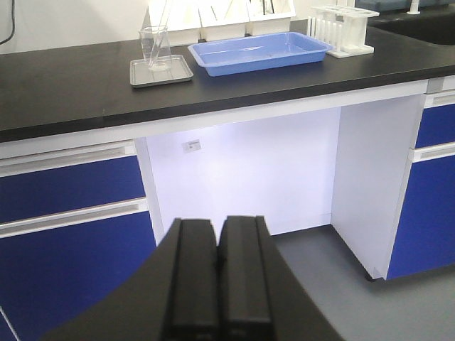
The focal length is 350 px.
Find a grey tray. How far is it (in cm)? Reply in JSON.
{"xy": [178, 71], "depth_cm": 88.1}
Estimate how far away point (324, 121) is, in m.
1.181
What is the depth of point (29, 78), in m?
0.912
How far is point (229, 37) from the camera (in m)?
1.157
